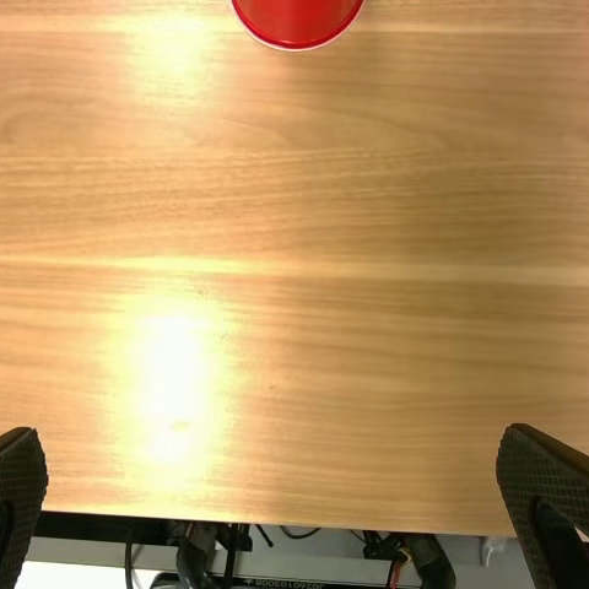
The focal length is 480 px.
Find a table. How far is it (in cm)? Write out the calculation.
Position in the image: (361, 369)
Edge pixels: (262, 47), (262, 520)
Size in the image = 520 − 47 = 473 px
Actual size ≈ 32.3 cm
Depth = focal length × actual size ÷ size in the image = 480 × 32.3 ÷ 473 = 32.8 cm
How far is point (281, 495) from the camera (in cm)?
32.9
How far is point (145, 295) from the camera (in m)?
0.328
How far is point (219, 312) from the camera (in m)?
0.327
